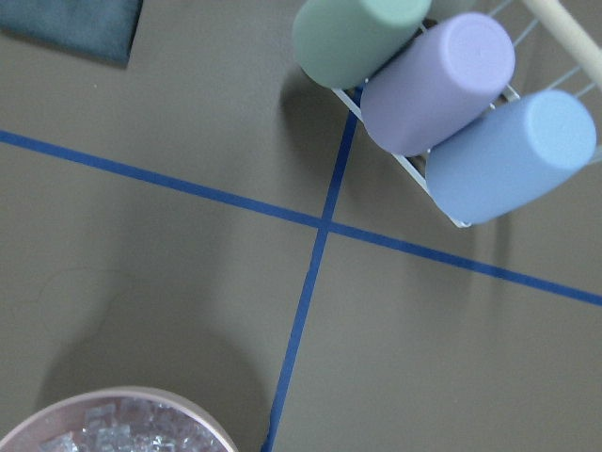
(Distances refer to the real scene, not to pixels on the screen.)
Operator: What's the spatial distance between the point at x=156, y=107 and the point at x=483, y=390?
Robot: Around 408 millimeters, point to point.
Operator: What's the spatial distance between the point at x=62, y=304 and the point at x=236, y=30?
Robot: Around 297 millimeters, point to point.
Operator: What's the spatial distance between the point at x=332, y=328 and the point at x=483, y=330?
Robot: Around 147 millimeters, point to point.
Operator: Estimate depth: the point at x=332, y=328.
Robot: Depth: 405 millimeters.
